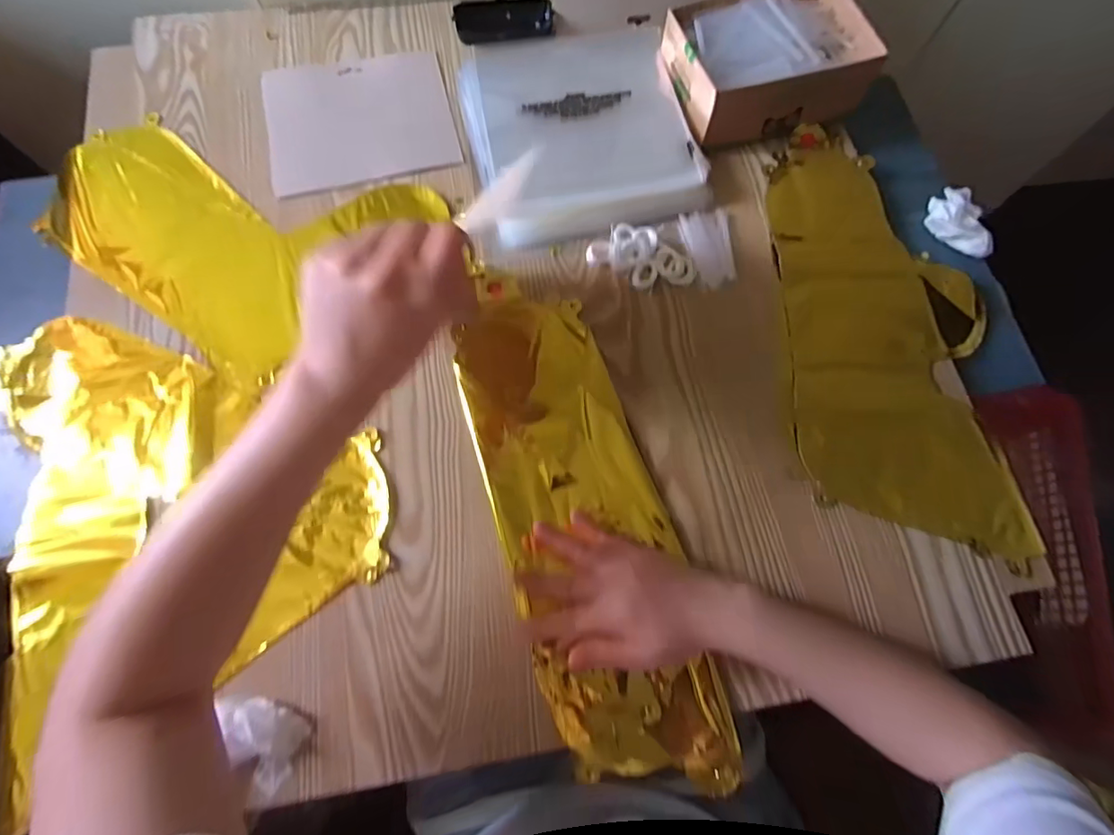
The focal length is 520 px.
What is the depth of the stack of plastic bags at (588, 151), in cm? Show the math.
Edges: (474, 157), (684, 112)
True span: about 22.0 cm
Apparent span = sqrt((684 - 474)^2 + (157 - 112)^2) = 215 px
Depth = focal length * true span / apparent span = 520 * 22.0 / 215 = 53.2 cm
